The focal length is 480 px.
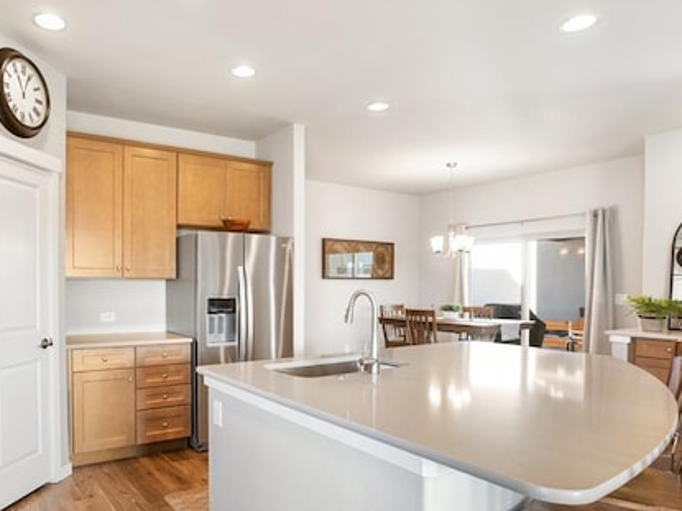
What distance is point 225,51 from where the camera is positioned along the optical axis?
2.90 metres

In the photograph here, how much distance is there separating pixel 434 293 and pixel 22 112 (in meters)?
6.08

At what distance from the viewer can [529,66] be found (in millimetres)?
3360

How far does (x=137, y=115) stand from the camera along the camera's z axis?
3915mm

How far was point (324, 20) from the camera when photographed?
103 inches

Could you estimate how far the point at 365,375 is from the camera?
2162 mm

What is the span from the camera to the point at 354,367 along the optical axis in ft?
8.27

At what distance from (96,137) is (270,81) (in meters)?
1.43

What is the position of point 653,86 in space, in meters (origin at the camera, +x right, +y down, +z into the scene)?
(2.13, -1.17, 3.78)

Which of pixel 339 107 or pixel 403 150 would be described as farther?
pixel 403 150

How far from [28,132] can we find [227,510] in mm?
2413

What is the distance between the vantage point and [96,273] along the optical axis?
348 centimetres

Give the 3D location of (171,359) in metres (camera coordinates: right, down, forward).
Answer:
(-1.34, 0.82, 3.63)

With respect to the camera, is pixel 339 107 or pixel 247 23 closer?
pixel 247 23

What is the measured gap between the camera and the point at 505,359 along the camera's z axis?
2.75 m

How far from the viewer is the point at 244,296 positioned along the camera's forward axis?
12.8 feet

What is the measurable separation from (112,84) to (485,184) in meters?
5.22

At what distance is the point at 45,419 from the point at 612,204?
19.6ft

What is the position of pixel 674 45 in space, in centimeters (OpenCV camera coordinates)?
(189, -120, 316)

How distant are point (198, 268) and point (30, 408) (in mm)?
1532

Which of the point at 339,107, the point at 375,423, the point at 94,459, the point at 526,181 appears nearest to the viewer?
the point at 375,423

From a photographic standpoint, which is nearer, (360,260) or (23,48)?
(23,48)

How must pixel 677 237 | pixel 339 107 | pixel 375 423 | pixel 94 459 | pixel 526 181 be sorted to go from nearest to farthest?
1. pixel 375 423
2. pixel 94 459
3. pixel 339 107
4. pixel 677 237
5. pixel 526 181
